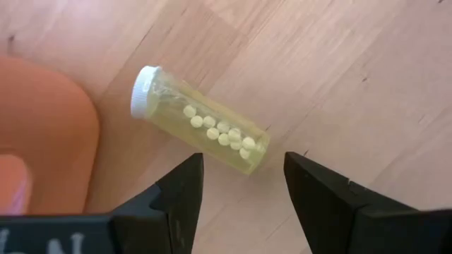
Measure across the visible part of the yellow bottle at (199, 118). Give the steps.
Actual size ≈ 2.4 cm
Edges: (187, 142), (209, 99)
Size in the image = √((209 - 187)² + (142 - 99)²) = 48 px
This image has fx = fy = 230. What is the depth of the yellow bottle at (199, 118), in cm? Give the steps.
Depth = focal length · actual size / size in the image = 230 · 2.4 / 48 = 11.5 cm
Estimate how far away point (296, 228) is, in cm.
12.0
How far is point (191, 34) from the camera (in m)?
0.12
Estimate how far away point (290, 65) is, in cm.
11.3
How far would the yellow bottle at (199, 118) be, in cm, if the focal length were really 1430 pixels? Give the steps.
Depth = focal length · actual size / size in the image = 1430 · 2.4 / 48 = 71.5 cm
